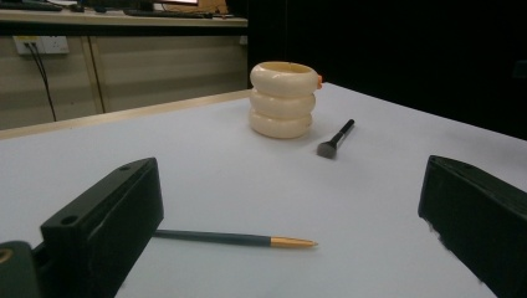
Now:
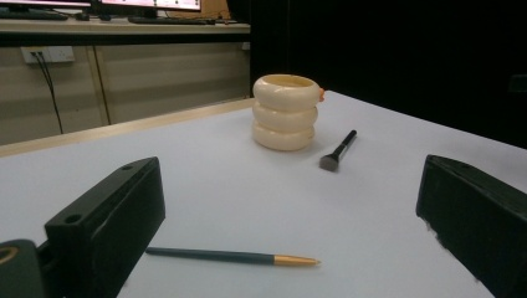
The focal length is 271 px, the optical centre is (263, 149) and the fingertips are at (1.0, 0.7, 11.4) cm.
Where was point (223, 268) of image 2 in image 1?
[219, 249]
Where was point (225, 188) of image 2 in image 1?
[222, 174]
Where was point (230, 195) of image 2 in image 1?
[227, 181]
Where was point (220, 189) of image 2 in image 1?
[217, 175]
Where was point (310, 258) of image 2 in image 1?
[306, 240]
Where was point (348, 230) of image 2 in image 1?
[346, 215]
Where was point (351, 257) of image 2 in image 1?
[348, 240]
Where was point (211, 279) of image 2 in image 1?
[208, 261]
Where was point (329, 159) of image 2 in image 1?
[327, 146]
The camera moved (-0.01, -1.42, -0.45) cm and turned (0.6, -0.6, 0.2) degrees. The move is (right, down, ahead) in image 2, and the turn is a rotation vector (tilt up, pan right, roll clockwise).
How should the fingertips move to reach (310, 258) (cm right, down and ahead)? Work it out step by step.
Match in image 1: (306, 240)
Lens distortion: small
Without the rotation = (306, 240) rotated by (-0.6, 0.6, -0.2) degrees = (309, 243)
Disparity in y = 243 - 258 = -15 px
Pixels from centre = 243 - 149 = 94 px
Depth = (focal length * move down - pixels from centre * move ahead) / disparity = (271 * (-1.42) - 94 * (-0.45)) / (-15) = (-384.82 - (-42.3)) / (-15) = -342.52 / (-15) = 22.8 cm
Right of the camera = (x - centre x) * depth / focal length = (310 - 263) * 22.8 / 271 = 4.0 cm
Down from the camera = (y - centre y) * depth / focal length = (258 - 149) * 22.8 / 271 = 9.2 cm
From the fingertips = (right, down, depth) - fingertips = (4.0, 9.2, 22.8) - (1.0, 0.7, 11.4) = (3.0, 8.5, 11.4) cm
Between the fingers? no
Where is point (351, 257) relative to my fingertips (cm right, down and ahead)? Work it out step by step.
Match in image 1: (348, 240)
Lens distortion: small
Without the rotation = (348, 240) rotated by (-0.6, 0.6, -0.2) degrees = (352, 243)
Disparity in y = 243 - 257 = -14 px
Pixels from centre = 243 - 149 = 94 px
Depth = (focal length * move down - pixels from centre * move ahead) / disparity = (271 * (-1.42) - 94 * (-0.45)) / (-14) = (-384.82 - (-42.3)) / (-14) = -342.52 / (-14) = 24.5 cm
Right of the camera = (x - centre x) * depth / focal length = (351 - 263) * 24.5 / 271 = 8.0 cm
Down from the camera = (y - centre y) * depth / focal length = (257 - 149) * 24.5 / 271 = 9.8 cm
From the fingertips = (right, down, depth) - fingertips = (8.0, 9.8, 24.5) - (1.0, 0.7, 11.4) = (7.0, 9.1, 13.1) cm
Between the fingers? no
